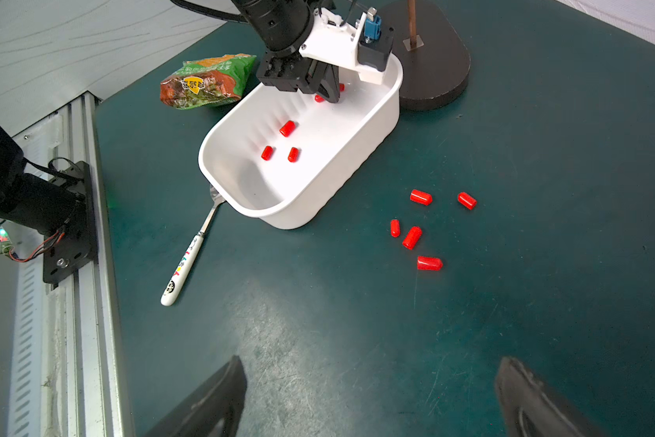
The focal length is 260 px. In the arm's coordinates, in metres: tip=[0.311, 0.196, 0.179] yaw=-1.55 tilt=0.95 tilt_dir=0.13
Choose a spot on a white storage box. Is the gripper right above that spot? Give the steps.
White storage box: at (278, 190)
Spot straight below the gripper: (395, 377)
Error right in the image ≈ -0.148 m
Error up in the image ≈ 0.209 m
Image right, in the arm's axes = (cos(yaw), sin(yaw)) = (cos(-1.55), sin(-1.55)) = (0.021, -1.000)
Image up, in the arm's axes = (-sin(yaw), cos(yaw)) = (1.000, 0.021)
Move = error right × image right + error up × image up = -0.148 × (0.021, -1.000) + 0.209 × (1.000, 0.021) = (0.206, 0.152) m
Target = tip + move = (0.311, 0.196) + (0.206, 0.152) = (0.517, 0.348) m
Distance to move = √(0.206² + 0.152²) = 0.256 m
Lined up (within 0.02 m)? 0.256 ≥ 0.02, so no
